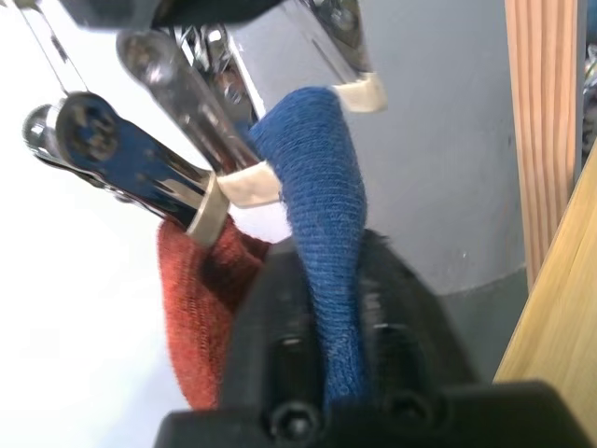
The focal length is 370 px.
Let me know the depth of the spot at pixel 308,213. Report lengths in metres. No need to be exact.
0.08 m
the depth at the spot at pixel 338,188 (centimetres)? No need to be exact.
8 cm
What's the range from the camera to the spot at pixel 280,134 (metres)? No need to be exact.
0.08 m
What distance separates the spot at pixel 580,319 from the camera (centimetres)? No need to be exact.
21 cm
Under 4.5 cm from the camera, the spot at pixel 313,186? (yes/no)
no
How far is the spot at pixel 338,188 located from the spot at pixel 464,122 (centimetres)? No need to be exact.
73 cm
